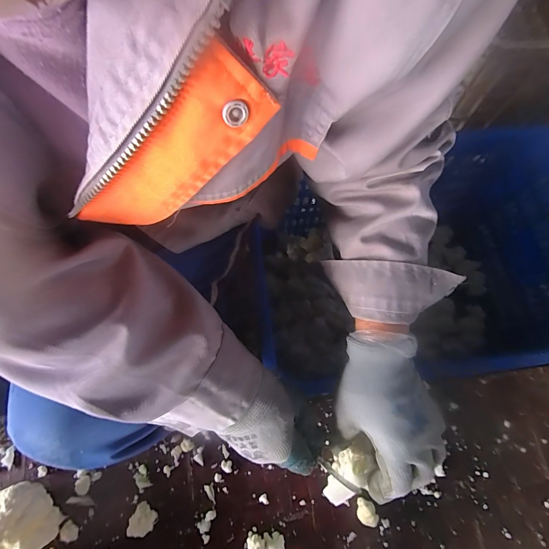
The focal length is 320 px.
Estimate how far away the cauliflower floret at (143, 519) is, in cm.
32.1
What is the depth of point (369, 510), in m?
0.312
